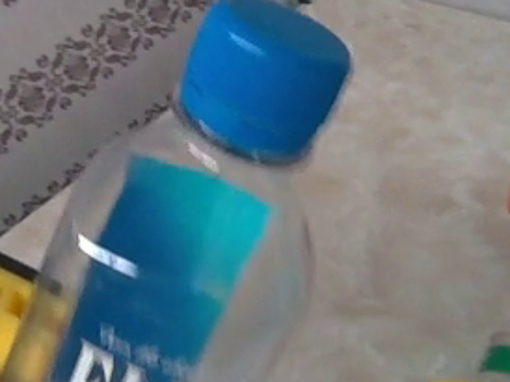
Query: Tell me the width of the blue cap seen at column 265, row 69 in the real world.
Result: It's about 29 millimeters across.
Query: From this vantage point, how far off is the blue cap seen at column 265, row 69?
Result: Looks like 130 millimeters.
